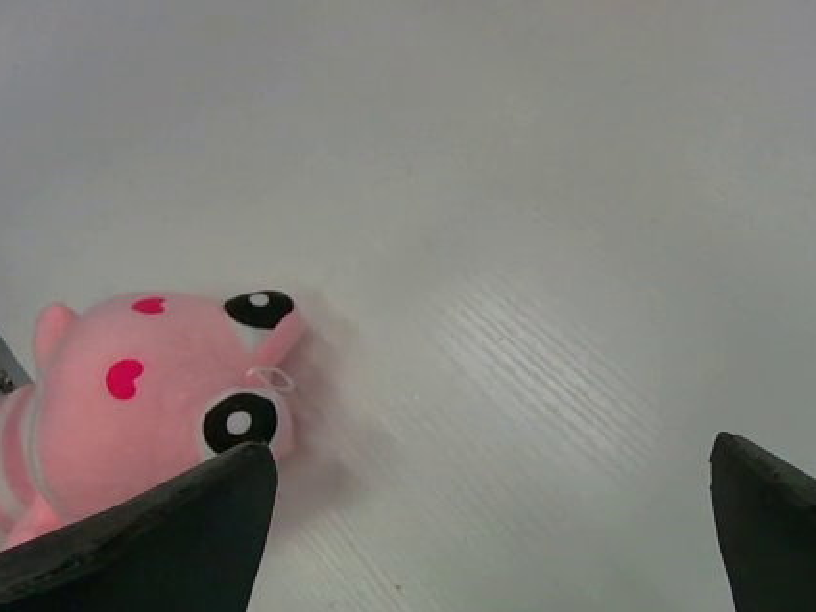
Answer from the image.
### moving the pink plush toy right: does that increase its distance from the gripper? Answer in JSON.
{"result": false}

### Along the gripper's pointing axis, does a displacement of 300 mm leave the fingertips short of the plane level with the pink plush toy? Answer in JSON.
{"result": false}

